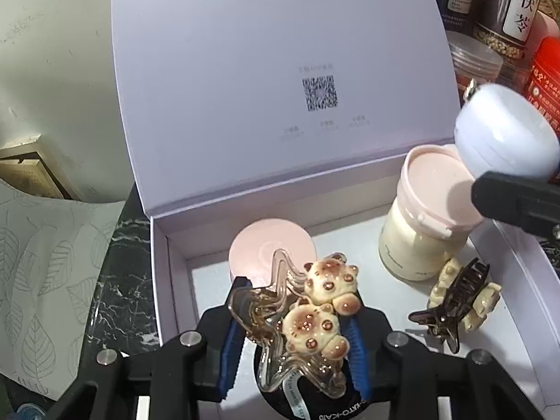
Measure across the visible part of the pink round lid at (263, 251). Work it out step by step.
True span ≈ 5.0 cm
Endpoints: (229, 267), (308, 233)
Apparent span = sqrt((308 - 229)^2 + (267 - 233)^2) = 86 px
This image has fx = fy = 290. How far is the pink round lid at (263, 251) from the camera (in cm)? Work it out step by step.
Depth = focal length * true span / apparent span = 290 * 5.0 / 86 = 16.9 cm
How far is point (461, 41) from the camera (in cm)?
17.5
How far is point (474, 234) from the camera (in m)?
0.20
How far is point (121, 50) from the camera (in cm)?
12.3
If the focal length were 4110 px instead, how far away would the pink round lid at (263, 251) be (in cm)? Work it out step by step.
Depth = focal length * true span / apparent span = 4110 * 5.0 / 86 = 239.0 cm
